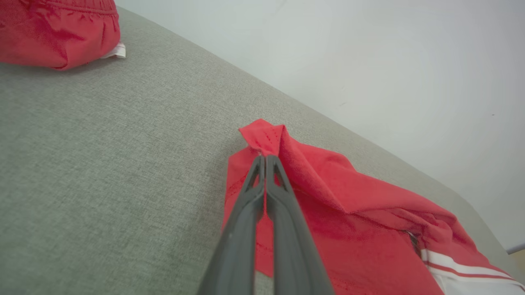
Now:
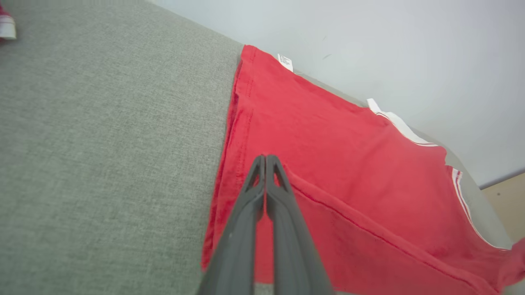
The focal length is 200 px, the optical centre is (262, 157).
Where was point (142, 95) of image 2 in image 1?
[203, 106]
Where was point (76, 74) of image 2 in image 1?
[160, 86]
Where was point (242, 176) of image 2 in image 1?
hidden
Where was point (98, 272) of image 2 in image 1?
[161, 213]
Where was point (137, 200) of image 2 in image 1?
[194, 171]
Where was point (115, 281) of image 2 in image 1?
[172, 222]
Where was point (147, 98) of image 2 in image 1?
[205, 109]
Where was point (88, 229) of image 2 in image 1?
[159, 182]
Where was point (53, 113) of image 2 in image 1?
[145, 107]
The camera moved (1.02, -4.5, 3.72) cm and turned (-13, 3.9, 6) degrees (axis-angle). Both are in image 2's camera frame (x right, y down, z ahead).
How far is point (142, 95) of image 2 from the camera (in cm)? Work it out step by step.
Same point in image 1: (203, 106)
Lens distortion: small
Without the rotation = (203, 106) rotated by (13, -3.9, -6) degrees = (174, 60)
Parallax in y = 60 − 95 = -35 px
Pixels from centre = 60 − 157 = -97 px
Depth = (focal length × move down − pixels from centre × move ahead) / parallax = (200 × (-4.5) − (-97) × 3.72) / (-35) = (-900 − (-360.84)) / (-35) = -539.16 / (-35) = 15.4 cm
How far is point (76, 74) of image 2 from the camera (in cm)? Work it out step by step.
Same point in image 1: (160, 86)
Lens distortion: too large to triangulate
Depth ≈ 14.7 cm
